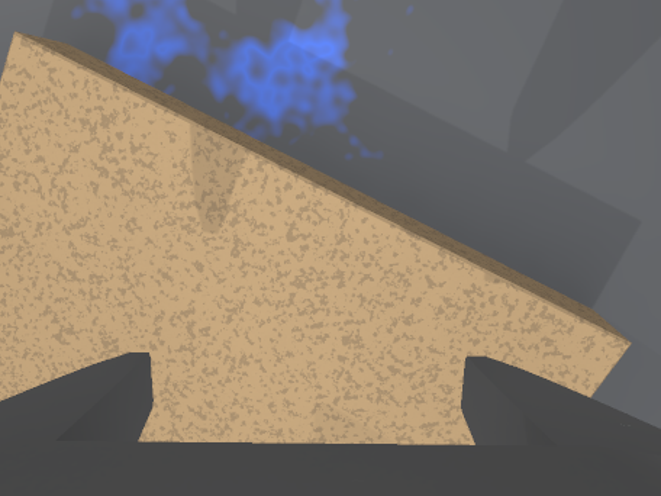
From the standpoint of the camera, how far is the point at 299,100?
0.150 meters

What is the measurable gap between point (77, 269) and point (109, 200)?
0.023 meters

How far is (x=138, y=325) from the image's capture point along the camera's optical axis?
14.5cm

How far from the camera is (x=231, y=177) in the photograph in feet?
0.432

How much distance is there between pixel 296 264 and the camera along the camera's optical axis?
13.7 centimetres

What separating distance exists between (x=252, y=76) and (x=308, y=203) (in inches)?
1.85

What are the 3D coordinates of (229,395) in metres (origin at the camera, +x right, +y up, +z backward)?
(-0.030, -0.044, -0.149)

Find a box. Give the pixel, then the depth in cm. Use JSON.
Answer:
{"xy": [216, 279], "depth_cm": 14.0}

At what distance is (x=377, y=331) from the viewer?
14.0cm

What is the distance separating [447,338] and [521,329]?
0.77 inches

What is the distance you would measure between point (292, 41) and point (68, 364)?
119 millimetres

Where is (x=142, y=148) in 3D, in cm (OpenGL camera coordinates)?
(-5.1, 2.7, -13.1)

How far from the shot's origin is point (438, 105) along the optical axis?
147 millimetres

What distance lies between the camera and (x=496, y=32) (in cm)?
14.1

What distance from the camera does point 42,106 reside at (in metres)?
0.130
